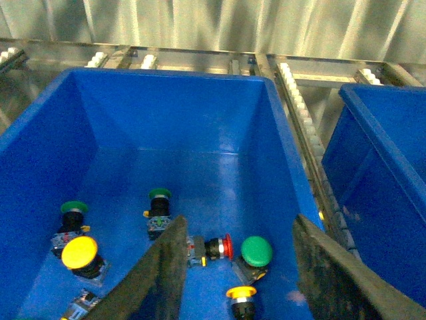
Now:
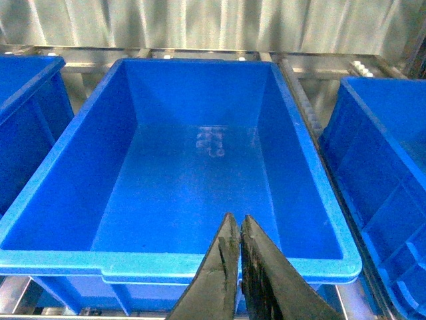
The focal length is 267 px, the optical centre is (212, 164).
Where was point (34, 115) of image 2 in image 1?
out of view
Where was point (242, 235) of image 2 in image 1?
on the gripper
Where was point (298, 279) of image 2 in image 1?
on the gripper
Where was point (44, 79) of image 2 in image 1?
out of view
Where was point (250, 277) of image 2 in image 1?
on the gripper
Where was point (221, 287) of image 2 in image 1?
on the gripper
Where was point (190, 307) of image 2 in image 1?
on the gripper
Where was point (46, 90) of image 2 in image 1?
out of view
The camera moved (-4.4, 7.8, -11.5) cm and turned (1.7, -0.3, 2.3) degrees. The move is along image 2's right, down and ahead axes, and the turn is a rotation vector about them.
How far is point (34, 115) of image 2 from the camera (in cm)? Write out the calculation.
In image 1: out of view, so can't triangulate
Depth by eye ≈ 49.7 cm
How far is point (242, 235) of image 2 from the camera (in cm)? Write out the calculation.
In image 1: it moves with the camera, so can't triangulate
Depth by eye ≈ 8.7 cm
